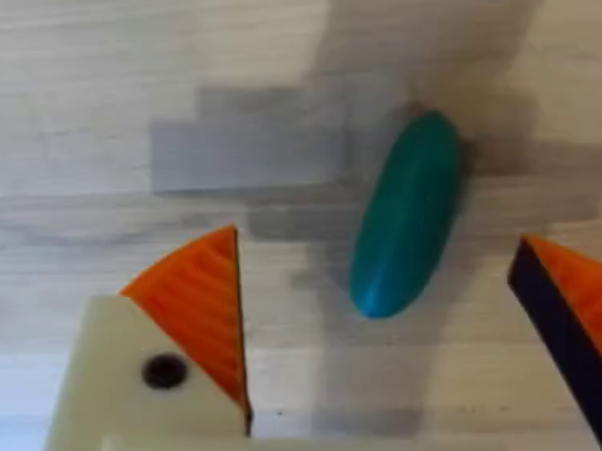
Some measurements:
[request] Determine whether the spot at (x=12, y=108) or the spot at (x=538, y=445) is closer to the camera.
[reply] That would be the spot at (x=12, y=108).
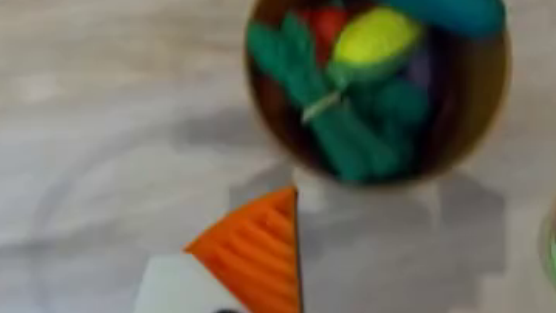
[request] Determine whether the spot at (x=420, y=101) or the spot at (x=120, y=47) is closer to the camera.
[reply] That would be the spot at (x=420, y=101).
